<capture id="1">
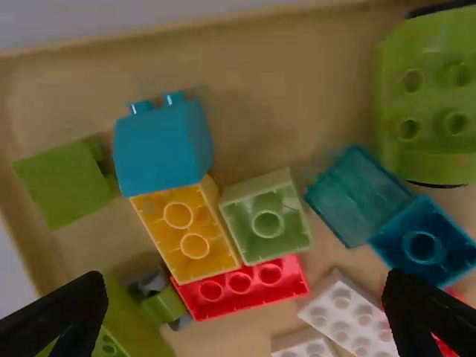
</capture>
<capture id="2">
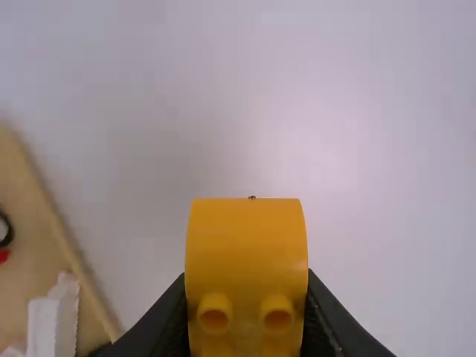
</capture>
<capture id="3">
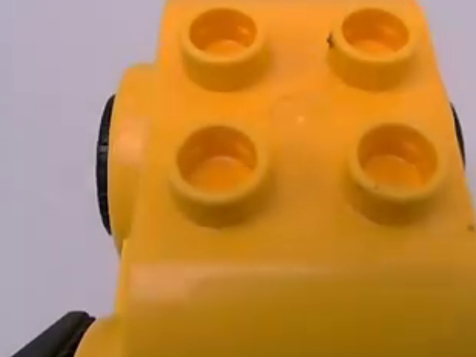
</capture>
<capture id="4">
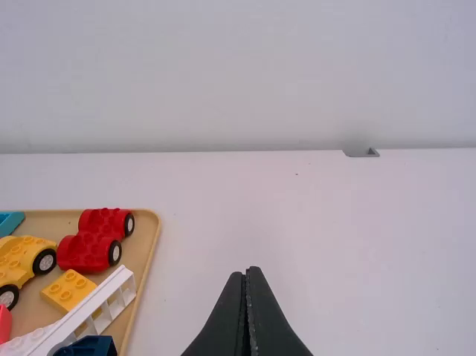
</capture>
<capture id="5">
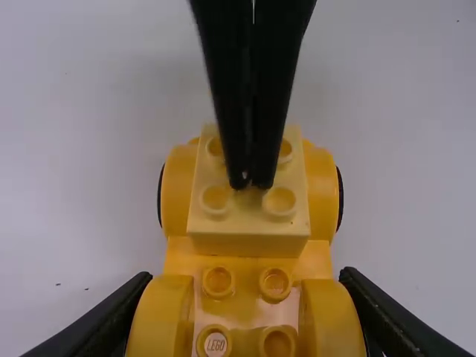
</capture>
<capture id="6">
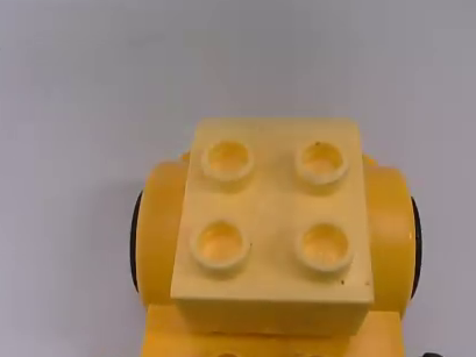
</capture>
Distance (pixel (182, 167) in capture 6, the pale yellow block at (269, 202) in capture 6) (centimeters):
2.7
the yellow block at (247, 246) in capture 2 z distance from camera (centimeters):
7.8
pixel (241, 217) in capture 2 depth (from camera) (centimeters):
8.5
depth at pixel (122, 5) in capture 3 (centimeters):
22.2
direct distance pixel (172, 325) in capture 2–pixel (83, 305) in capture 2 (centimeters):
18.8
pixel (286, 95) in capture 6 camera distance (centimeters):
15.6
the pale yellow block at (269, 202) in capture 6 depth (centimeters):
8.0
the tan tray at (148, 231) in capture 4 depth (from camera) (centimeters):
36.9
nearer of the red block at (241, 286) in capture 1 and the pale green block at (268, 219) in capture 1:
pale green block
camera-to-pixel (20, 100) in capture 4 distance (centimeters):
52.6
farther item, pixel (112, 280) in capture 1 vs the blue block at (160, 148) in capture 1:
pixel (112, 280) in capture 1
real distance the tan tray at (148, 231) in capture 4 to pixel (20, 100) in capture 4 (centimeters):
38.9
